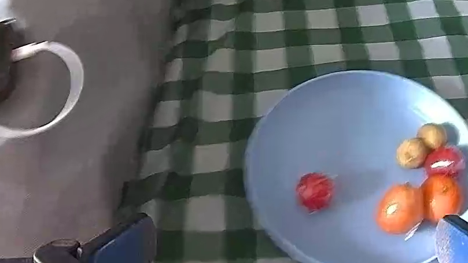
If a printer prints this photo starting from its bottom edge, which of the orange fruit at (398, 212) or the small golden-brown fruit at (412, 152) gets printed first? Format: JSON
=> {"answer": "the orange fruit"}
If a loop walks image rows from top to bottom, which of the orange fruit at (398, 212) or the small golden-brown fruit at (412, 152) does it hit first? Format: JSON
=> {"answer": "the small golden-brown fruit"}
